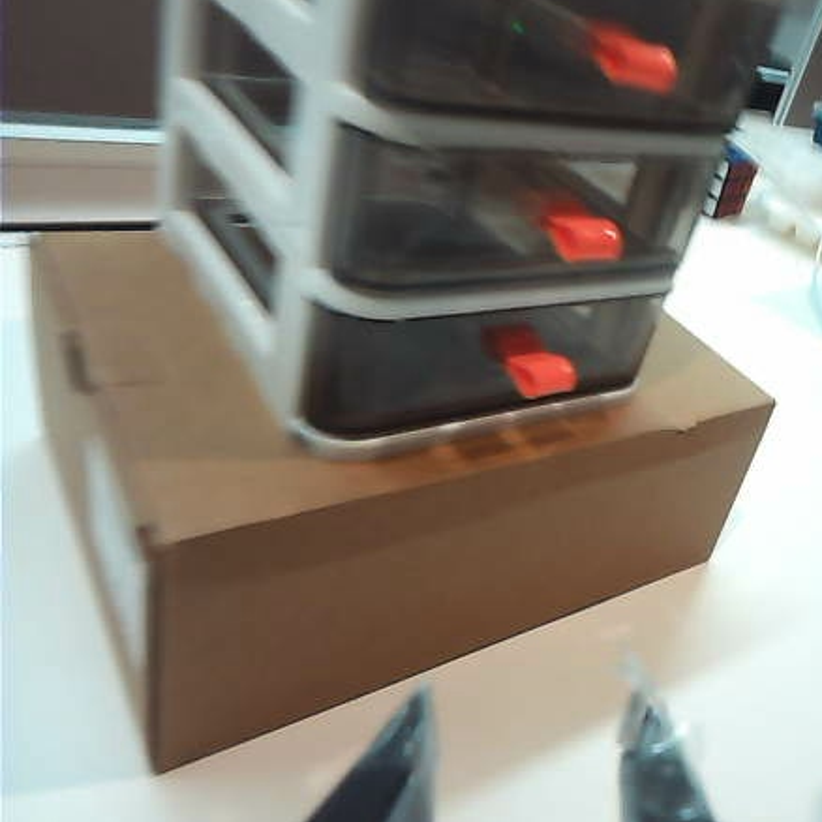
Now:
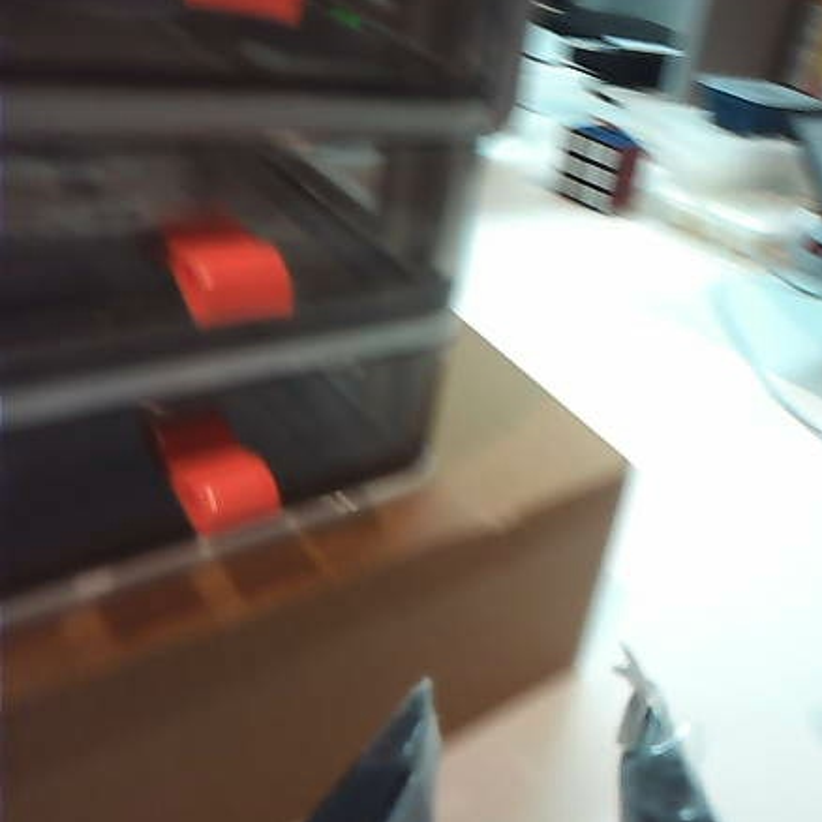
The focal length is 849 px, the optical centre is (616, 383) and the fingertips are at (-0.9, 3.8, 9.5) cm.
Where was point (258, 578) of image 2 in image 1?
[541, 438]
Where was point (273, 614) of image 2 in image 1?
[552, 458]
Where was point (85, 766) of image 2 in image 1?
[435, 540]
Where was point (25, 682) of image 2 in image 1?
[407, 477]
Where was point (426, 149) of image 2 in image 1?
[671, 164]
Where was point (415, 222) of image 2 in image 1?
[654, 213]
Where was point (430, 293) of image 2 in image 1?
[667, 261]
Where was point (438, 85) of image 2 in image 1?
[695, 124]
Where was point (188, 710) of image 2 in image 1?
[495, 515]
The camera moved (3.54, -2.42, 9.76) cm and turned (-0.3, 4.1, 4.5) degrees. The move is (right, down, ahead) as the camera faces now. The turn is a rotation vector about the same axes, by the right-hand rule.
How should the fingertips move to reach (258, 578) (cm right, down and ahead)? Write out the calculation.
Match in image 1: (541, 438)
Lens distortion: small
Without the rotation = (541, 438) rotated by (0.3, -4.1, -4.5) degrees = (484, 442)
Parallax in x = 484 - 258 = 226 px
Pixels from centre = 484 - 616 = -132 px
Depth = (focal length * move right - pixels from centre * move ahead) / parallax = (849 * 3.54 - (-132) * 9.76) / 226 = (3005.46 - (-1288.32)) / 226 = 4293.78 / 226 = 19.0 cm
Right of the camera = (x - centre x) * depth / focal length = (258 - 616) * 19.0 / 849 = -8.0 cm
Down from the camera = (y - centre y) * depth / focal length = (578 - 383) * 19.0 / 849 = 4.4 cm
From the fingertips = (right, down, depth) - fingertips = (-8.0, 4.4, 19.0) - (-0.9, 3.8, 9.5) = (-7.1, 0.6, 9.5) cm
Between the fingers? no
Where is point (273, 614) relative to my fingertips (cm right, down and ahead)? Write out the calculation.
Match in image 1: (552, 458)
Lens distortion: small
Without the rotation = (552, 458) rotated by (0.3, -4.1, -4.5) degrees = (497, 461)
Parallax in x = 497 - 273 = 224 px
Pixels from centre = 497 - 616 = -119 px
Depth = (focal length * move right - pixels from centre * move ahead) / parallax = (849 * 3.54 - (-119) * 9.76) / 224 = (3005.46 - (-1161.44)) / 224 = 4166.9 / 224 = 18.6 cm
Right of the camera = (x - centre x) * depth / focal length = (273 - 616) * 18.6 / 849 = -7.5 cm
Down from the camera = (y - centre y) * depth / focal length = (614 - 383) * 18.6 / 849 = 5.1 cm
From the fingertips = (right, down, depth) - fingertips = (-7.5, 5.1, 18.6) - (-0.9, 3.8, 9.5) = (-6.6, 1.3, 9.1) cm
Between the fingers? no
